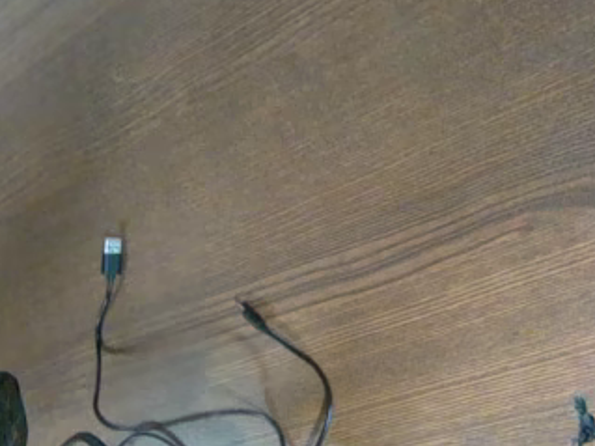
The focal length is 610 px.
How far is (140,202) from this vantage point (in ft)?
1.541

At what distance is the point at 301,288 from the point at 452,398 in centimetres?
11.9

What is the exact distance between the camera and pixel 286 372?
0.426 metres

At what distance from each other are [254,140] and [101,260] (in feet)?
0.546

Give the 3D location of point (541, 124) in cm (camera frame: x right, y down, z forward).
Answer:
(14.2, -5.7, 34.3)

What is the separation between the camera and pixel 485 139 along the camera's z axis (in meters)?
0.357

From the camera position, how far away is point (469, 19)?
1.165 ft

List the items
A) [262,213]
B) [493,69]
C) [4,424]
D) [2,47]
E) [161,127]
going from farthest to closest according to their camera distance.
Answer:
[2,47], [161,127], [262,213], [493,69], [4,424]

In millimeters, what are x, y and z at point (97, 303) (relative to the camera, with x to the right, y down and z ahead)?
(-159, 64, 494)

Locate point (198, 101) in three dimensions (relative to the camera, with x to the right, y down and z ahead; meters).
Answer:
(-0.072, -0.089, 0.441)

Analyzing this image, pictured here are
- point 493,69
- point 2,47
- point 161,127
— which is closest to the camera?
point 493,69

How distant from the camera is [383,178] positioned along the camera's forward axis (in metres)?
0.386

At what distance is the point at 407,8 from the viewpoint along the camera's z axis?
371 millimetres

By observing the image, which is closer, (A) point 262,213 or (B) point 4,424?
(B) point 4,424

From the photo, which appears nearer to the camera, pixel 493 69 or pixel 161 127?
pixel 493 69

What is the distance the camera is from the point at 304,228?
412 millimetres

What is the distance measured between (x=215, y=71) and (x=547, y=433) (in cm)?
31.9

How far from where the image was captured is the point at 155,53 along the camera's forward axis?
455 millimetres

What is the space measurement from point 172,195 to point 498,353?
25.4 centimetres

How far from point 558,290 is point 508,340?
0.139 ft

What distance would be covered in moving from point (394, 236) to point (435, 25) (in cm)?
13.4

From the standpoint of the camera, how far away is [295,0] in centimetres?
40.3

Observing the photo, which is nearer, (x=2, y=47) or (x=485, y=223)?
(x=485, y=223)
